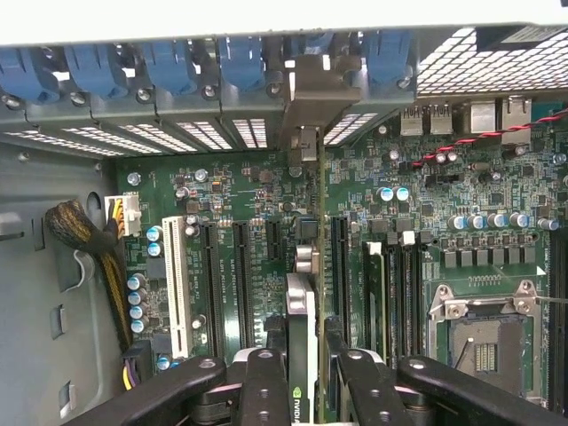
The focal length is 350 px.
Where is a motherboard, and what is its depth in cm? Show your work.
Position in the image: (437, 253)
Opposite edges: (125, 247), (550, 265)
Size in pixels = sqrt((550 - 125)^2 + (265 - 247)^2) = 425 px
True size ≈ 27.6 cm
Distance = focal length * true size / size in pixels = 350 * 27.6 / 425 = 22.7 cm
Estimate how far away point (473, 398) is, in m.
0.082
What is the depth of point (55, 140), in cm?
14.1
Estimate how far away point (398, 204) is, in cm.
22.2
